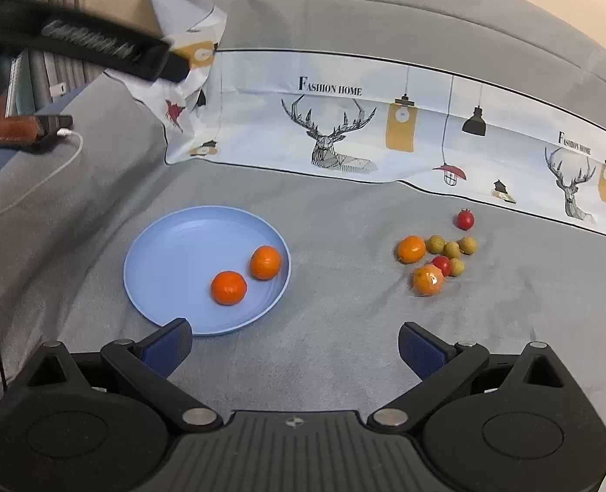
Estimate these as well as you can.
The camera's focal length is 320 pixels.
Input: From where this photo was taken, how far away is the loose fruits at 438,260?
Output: about 40.5 cm
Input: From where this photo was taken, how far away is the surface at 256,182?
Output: about 52.2 cm
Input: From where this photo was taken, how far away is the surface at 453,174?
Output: about 57.6 cm
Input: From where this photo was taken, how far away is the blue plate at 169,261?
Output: about 37.3 cm
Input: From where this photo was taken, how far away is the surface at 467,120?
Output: about 58.9 cm
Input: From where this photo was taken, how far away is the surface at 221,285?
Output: about 33.5 cm
